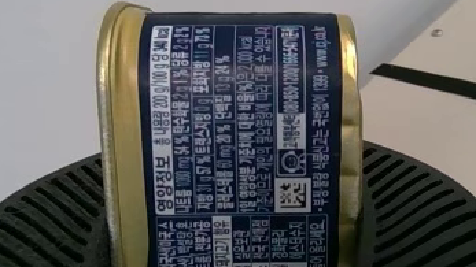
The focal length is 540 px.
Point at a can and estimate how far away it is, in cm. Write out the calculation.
Location: (231, 111)
Edge pixels: (108, 220), (360, 201)
Apparent span = sqrt((360 - 108)**2 + (220 - 201)**2) = 253 px
Real span ~ 4.7 cm
Depth = focal length * real span / apparent span = 540 * 4.7 / 253 = 10.0 cm
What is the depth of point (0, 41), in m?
0.427
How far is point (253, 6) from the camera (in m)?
0.560
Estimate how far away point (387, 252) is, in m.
0.093
